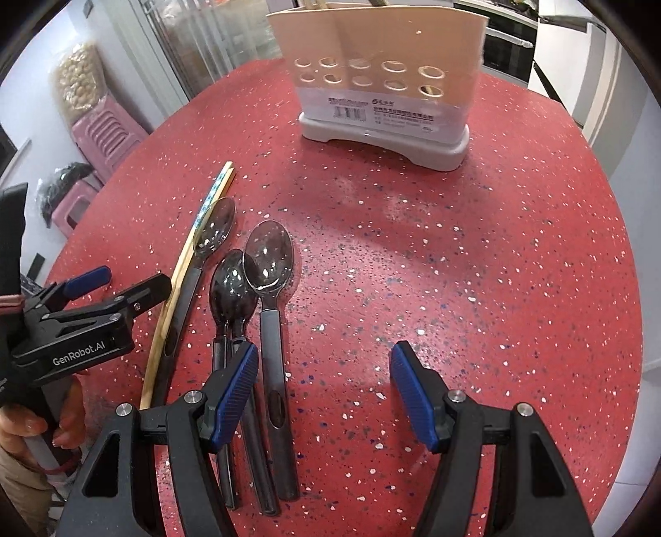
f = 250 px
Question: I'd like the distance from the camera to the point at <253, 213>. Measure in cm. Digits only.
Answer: 18.2

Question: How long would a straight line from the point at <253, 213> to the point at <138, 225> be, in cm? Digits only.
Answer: 15.0

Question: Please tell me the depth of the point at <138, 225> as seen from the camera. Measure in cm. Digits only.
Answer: 21.5

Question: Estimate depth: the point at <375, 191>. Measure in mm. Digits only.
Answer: 172

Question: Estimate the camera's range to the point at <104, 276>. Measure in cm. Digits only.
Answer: 17.8

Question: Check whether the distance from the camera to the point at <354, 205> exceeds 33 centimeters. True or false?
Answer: False

